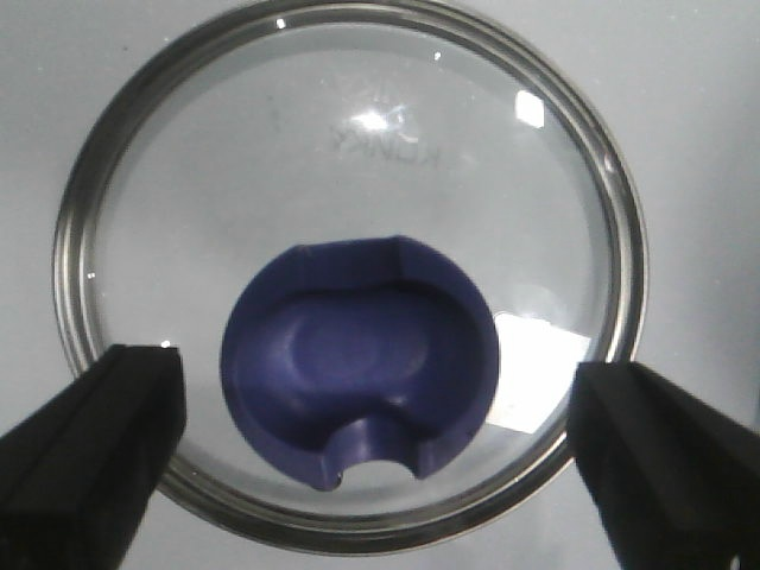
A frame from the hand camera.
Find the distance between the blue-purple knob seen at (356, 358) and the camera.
I'd say 13.3 centimetres.
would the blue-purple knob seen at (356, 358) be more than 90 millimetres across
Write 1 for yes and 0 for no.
0
